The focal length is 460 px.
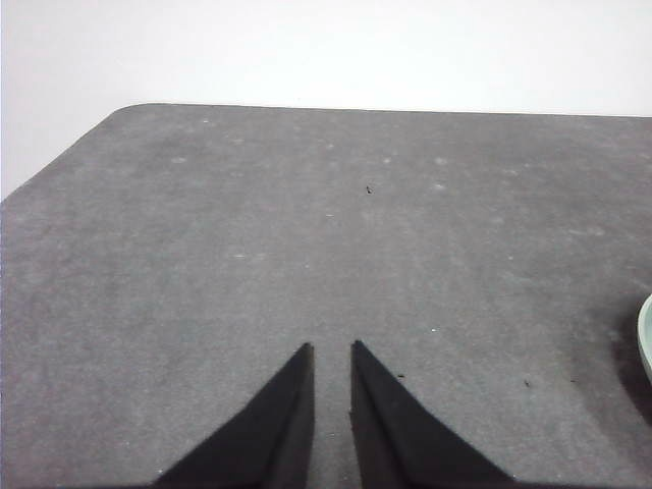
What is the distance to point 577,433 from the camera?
243 mm

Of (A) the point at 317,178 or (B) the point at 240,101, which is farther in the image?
(B) the point at 240,101

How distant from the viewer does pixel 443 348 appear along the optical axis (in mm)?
291

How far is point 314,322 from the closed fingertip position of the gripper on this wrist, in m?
0.186

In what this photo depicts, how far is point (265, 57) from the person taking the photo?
67.1 cm

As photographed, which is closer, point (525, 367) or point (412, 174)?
point (525, 367)

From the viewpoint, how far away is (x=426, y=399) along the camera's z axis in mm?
257

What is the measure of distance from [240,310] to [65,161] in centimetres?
33.5

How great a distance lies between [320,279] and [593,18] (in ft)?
1.981

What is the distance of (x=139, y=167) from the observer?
50.8cm

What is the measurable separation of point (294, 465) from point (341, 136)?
0.558 m

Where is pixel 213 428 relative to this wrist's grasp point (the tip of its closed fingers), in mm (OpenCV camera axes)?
(-63, 64, 115)

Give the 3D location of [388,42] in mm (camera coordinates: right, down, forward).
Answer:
(79, -291, 667)

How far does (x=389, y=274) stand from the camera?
0.357 m

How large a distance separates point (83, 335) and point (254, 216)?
0.589 feet

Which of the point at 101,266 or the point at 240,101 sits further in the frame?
the point at 240,101

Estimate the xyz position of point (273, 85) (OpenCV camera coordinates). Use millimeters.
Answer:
(-90, -239, 693)

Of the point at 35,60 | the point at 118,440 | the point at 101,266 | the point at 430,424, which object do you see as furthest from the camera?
the point at 35,60

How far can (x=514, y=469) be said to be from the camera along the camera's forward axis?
0.737ft

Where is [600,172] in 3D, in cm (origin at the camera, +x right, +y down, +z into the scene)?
(30.9, -8.4, 53.9)

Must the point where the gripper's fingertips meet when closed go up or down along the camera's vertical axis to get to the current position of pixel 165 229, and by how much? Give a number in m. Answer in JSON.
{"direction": "up", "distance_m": 0.043}

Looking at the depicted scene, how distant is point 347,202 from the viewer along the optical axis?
0.456 meters

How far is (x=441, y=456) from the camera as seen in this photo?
72mm

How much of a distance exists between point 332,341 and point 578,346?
0.157 m

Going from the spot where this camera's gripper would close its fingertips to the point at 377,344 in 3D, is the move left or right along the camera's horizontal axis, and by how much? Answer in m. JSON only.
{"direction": "right", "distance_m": 0.027}

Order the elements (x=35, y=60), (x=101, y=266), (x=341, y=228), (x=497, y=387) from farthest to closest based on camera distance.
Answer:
(x=35, y=60) > (x=341, y=228) > (x=101, y=266) > (x=497, y=387)

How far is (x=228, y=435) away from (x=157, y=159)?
503mm
